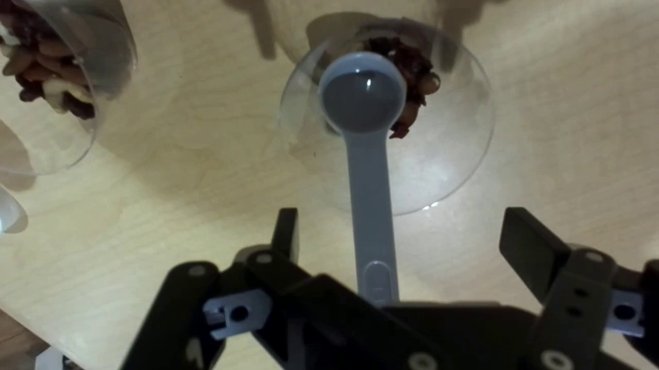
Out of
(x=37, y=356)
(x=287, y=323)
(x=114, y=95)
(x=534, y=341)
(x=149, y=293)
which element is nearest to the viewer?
(x=534, y=341)

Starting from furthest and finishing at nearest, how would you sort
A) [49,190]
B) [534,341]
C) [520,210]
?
1. [49,190]
2. [520,210]
3. [534,341]

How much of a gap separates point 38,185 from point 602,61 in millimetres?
367

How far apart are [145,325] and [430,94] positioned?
7.28 inches

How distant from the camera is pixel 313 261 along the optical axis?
29.3cm

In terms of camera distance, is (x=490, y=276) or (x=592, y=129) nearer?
(x=592, y=129)

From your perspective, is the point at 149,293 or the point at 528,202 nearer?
the point at 528,202

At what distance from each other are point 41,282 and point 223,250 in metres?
0.17

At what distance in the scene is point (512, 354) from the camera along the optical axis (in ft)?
0.27

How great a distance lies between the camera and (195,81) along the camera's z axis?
22.2 centimetres

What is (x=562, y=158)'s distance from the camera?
233mm

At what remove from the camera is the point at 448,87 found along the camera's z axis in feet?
0.70

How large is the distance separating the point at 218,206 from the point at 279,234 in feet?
0.50

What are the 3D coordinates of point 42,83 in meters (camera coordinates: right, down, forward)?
(-0.152, -0.054, 0.198)

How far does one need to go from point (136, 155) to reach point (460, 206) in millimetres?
220

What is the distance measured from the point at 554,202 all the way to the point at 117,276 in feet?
1.11

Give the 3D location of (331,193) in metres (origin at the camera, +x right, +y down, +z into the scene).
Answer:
(0.000, 0.005, 0.258)

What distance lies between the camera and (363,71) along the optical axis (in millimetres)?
183

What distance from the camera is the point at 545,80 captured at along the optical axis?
8.23 inches

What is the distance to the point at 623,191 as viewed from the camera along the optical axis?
9.55 inches

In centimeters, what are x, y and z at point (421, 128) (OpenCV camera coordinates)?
(5.4, -3.5, 22.9)

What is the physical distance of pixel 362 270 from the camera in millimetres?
177

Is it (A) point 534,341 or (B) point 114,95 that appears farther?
(B) point 114,95
